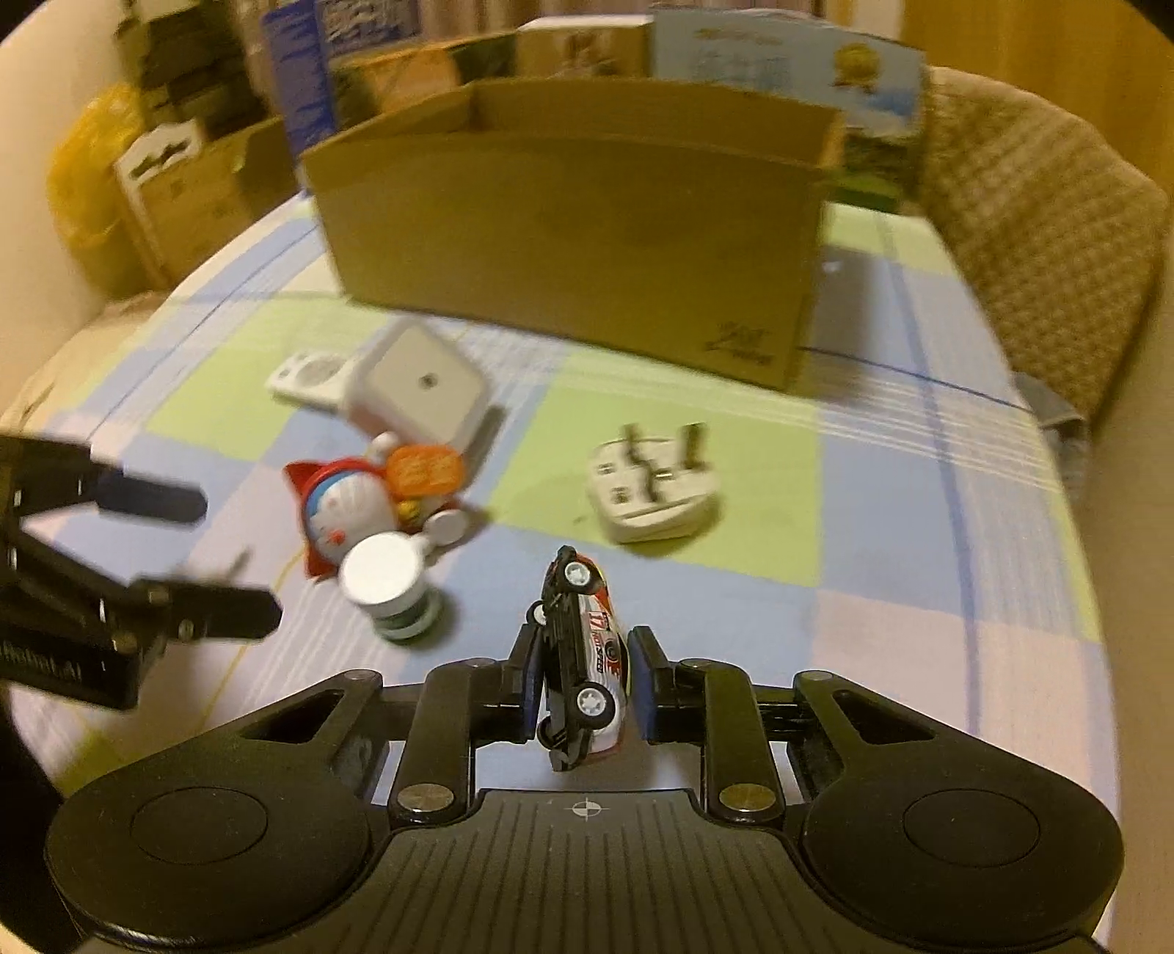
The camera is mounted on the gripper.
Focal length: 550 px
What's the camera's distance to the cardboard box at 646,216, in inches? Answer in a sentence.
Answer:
The cardboard box at 646,216 sits about 9.3 inches away.
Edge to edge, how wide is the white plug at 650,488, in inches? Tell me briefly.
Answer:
Just about 2.1 inches.
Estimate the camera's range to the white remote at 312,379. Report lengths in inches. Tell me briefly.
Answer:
11.6 inches from the camera.
